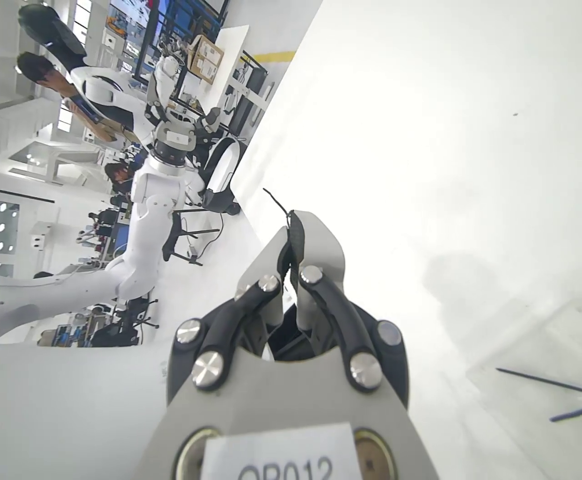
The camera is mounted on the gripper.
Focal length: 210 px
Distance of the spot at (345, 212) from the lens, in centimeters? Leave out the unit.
33.6
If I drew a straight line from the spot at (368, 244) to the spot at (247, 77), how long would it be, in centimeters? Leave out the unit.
255.5
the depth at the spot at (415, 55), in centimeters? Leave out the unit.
29.4
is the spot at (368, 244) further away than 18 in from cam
no
